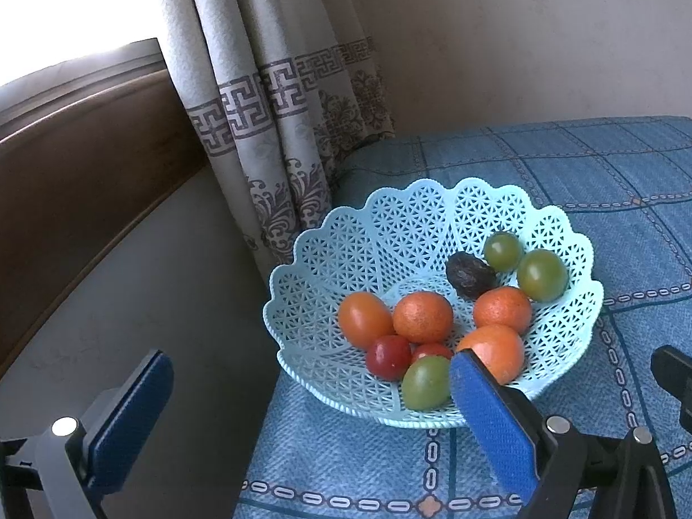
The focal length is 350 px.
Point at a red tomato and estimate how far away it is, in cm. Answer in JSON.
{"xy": [388, 359], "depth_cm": 19.3}
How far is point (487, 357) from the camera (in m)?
0.16
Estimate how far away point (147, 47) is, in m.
0.36
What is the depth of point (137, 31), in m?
0.35
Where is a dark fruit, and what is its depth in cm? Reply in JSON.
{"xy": [473, 277], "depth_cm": 21.7}
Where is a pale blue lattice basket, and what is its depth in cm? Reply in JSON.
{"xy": [391, 249], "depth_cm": 28.7}
